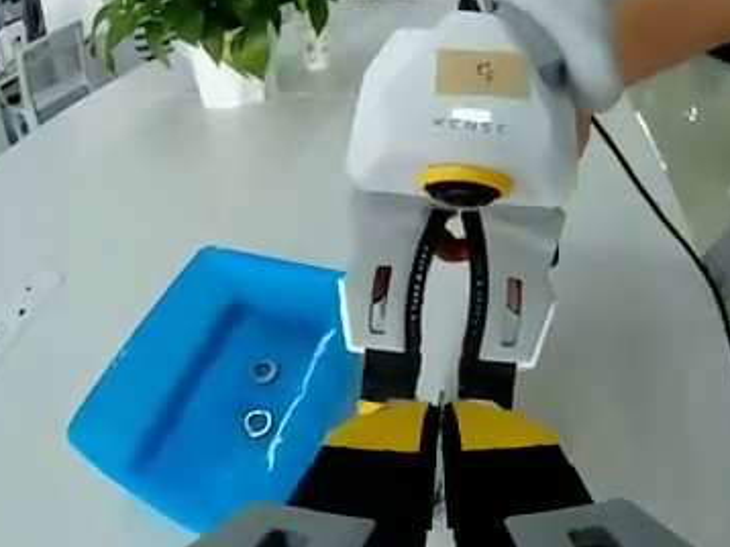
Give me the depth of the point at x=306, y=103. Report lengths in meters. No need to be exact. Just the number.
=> 0.61
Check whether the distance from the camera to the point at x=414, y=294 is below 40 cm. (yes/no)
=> Yes
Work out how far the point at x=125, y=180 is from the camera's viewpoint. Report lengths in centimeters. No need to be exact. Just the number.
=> 49
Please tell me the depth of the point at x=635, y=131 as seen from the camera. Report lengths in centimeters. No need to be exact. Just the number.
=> 47
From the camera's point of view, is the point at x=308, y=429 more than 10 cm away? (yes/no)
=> Yes
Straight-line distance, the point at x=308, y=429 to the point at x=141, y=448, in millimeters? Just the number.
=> 115
